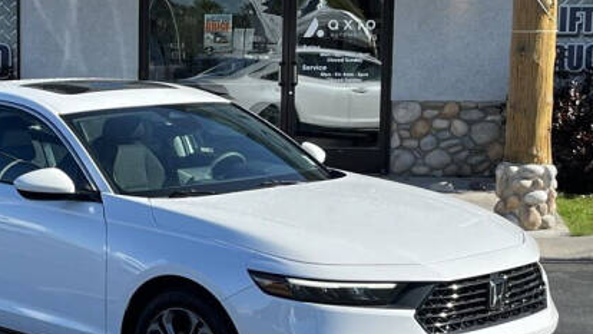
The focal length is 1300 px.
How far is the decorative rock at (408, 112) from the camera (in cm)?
1418.0
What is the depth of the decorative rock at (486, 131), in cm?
1403.9
